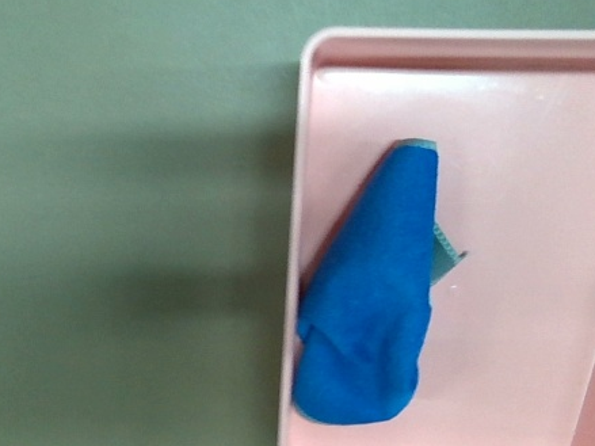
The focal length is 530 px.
- gripper opening for the cloth: 7.5cm
- the cloth span: 20.2cm
